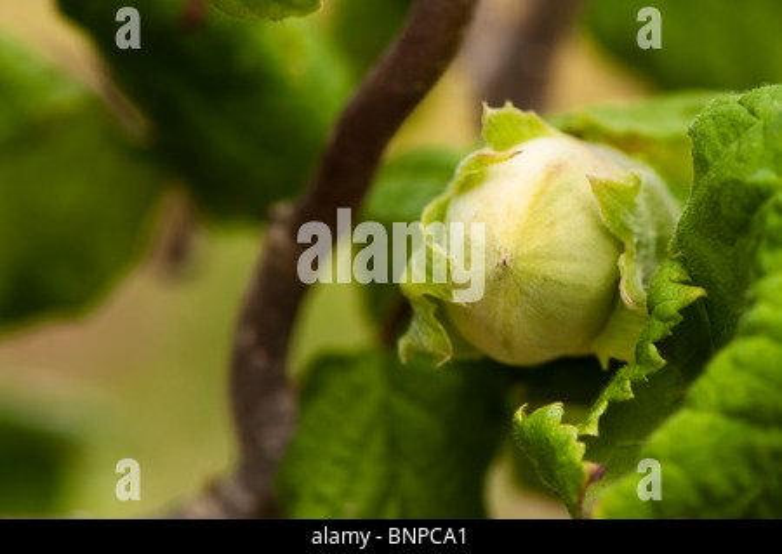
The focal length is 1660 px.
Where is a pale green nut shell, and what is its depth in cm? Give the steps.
Location: (539, 250)
Edges: (404, 358), (640, 164)
Size in pixels = sqrt((640 - 404)^2 + (358 - 164)^2) = 306 px
Physical size ≈ 2.7 cm
Depth = focal length * physical size / size in pixels = 1660 * 2.7 / 306 = 14.6 cm
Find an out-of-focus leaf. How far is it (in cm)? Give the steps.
Location: (393, 440)
Edges: (284, 464), (506, 415)
Size in pixels = sqrt((506 - 284)^2 + (464 - 415)^2) = 227 px
Physical size ≈ 2.4 cm
Depth = focal length * physical size / size in pixels = 1660 * 2.4 / 227 = 17.6 cm
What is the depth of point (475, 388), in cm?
17.8
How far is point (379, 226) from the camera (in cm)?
17.8
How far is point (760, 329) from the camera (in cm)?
12.2
